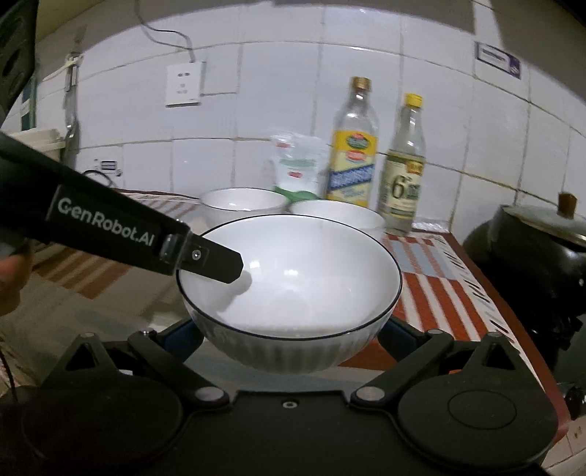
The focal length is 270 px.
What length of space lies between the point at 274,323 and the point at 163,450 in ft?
0.396

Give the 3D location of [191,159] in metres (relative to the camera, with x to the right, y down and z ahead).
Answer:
(-0.208, -0.203, 0.533)

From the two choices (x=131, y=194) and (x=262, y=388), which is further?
(x=131, y=194)

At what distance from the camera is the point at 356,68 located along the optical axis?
1.322 feet

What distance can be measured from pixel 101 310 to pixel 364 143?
0.430m

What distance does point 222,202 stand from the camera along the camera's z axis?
1.280 ft

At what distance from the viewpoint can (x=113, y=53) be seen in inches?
17.08

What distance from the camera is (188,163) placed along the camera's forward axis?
1.766ft

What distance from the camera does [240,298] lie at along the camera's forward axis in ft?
0.533

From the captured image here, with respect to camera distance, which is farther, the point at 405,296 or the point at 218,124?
the point at 218,124

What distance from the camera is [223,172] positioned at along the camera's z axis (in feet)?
1.758

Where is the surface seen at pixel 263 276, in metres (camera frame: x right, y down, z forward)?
(-0.017, 0.015, 0.177)

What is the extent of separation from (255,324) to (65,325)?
192 millimetres

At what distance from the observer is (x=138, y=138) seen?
529mm

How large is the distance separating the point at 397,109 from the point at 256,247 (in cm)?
42.1

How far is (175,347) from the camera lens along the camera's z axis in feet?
0.317

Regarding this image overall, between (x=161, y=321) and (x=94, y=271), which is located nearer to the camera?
(x=161, y=321)

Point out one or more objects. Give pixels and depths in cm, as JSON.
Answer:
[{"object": "large white bowl", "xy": [293, 289], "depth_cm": 17.6}]
